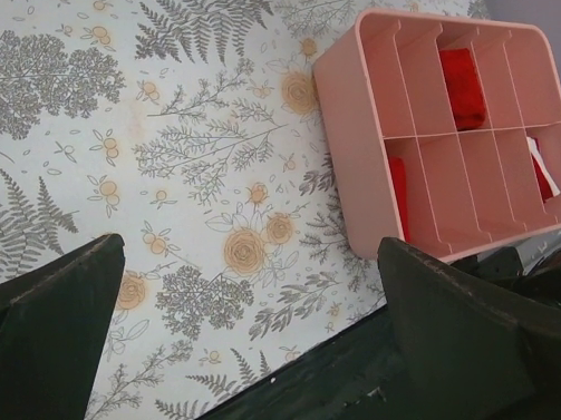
Prompt: what is distance of the spot at x=0, y=323 to the camera
(Unit: inches) Round it.
Response: 3

Prompt: The spot at x=340, y=172 and the spot at x=83, y=224: which of them is farther from the lens?
Response: spot at x=340, y=172

Prompt: distance from camera to the spot at x=57, y=168, in inches? Round it.
Response: 13

Prompt: How far into the scene is the spot at x=226, y=321, counting from the camera, in inches? Round it.
Response: 15

Prompt: What's the straight distance from the spot at x=0, y=323 over to the spot at x=226, y=321, in inches? Round it.
Response: 12

